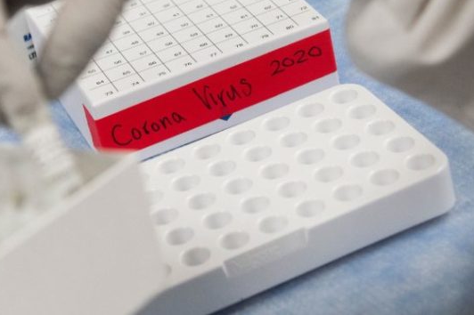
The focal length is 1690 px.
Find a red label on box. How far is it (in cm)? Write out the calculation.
Location: (214, 95)
Edges: (94, 141), (332, 51)
Size in the image = √((332 − 94)² + (141 − 51)²) = 254 px
Physical size ≈ 12.9 cm
Distance from the camera = focal length × physical size ÷ size in the image = 1690 × 12.9 ÷ 254 = 85.8 cm
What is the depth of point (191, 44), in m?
0.87
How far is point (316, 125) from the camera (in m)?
0.82
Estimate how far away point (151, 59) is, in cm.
86.2
